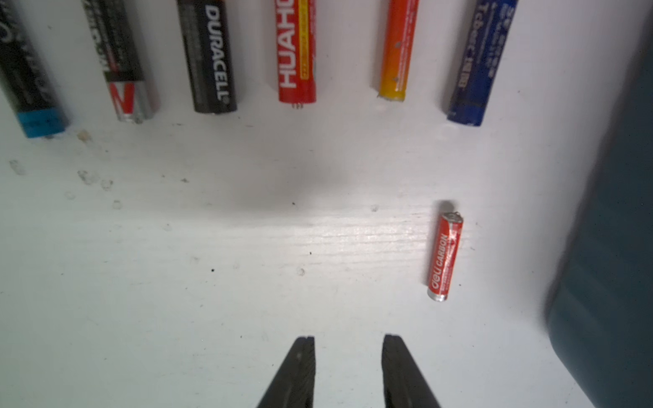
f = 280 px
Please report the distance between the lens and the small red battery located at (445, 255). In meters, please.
0.128 meters.
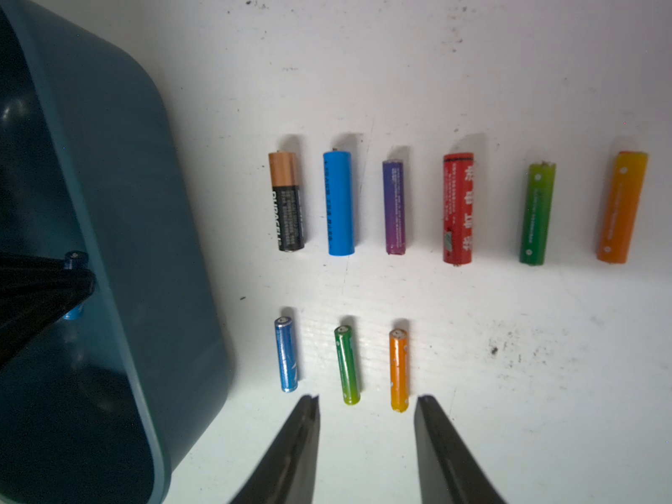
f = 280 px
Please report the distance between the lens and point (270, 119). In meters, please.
0.154 meters.
